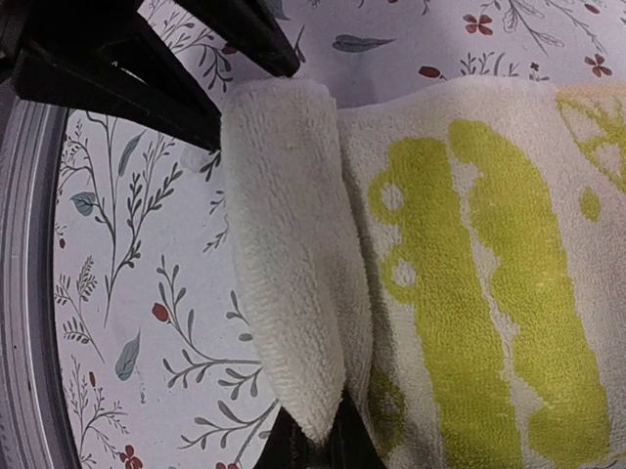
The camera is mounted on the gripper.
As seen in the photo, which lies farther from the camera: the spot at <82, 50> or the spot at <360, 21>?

the spot at <360, 21>

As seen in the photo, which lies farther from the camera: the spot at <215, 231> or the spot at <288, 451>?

the spot at <215, 231>

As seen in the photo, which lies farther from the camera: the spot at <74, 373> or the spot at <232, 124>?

the spot at <74, 373>

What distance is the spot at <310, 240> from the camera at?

approx. 8.5cm

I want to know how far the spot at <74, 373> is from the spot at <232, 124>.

approx. 17.3cm

